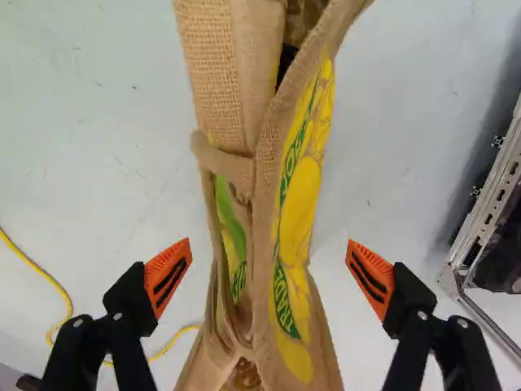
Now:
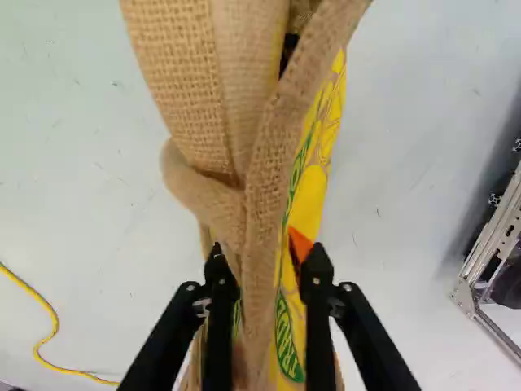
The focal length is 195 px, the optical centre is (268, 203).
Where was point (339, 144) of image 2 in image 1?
[333, 141]
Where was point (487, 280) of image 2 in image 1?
[469, 265]
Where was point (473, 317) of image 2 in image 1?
[457, 299]
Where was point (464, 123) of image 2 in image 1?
[446, 121]
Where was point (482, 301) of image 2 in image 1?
[466, 286]
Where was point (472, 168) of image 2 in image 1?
[455, 162]
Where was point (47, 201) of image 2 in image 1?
[68, 192]
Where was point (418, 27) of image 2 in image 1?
[403, 36]
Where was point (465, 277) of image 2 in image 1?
[449, 263]
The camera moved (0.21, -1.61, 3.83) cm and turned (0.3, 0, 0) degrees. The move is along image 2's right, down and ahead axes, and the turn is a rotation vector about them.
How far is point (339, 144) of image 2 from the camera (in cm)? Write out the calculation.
In image 1: (333, 141)
Lens distortion: small
Corrected for the turn = (333, 141) rotated by (-0.3, 0, 0) degrees = (333, 142)
Disparity in x = 333 - 339 = -6 px, too small to triangulate
Estimated depth: about 32.8 cm
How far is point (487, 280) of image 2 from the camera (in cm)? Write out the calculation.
In image 1: (469, 265)
Lens distortion: too large to triangulate
Estimated depth: about 36.3 cm
